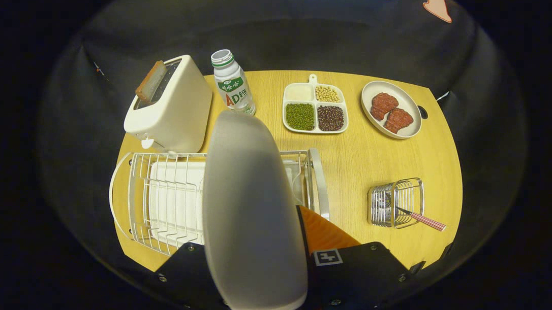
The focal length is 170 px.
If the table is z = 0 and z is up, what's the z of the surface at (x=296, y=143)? About 0 millimetres.
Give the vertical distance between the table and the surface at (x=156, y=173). About 25 millimetres.
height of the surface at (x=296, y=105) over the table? About 15 millimetres.
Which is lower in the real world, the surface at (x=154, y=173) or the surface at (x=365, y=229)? The surface at (x=365, y=229).
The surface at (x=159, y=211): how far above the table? About 16 millimetres.
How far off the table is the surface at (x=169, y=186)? About 17 millimetres.
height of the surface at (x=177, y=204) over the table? About 15 millimetres.
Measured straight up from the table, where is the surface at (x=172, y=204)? About 16 millimetres.
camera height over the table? About 333 millimetres.
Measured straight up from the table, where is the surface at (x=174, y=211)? About 15 millimetres.
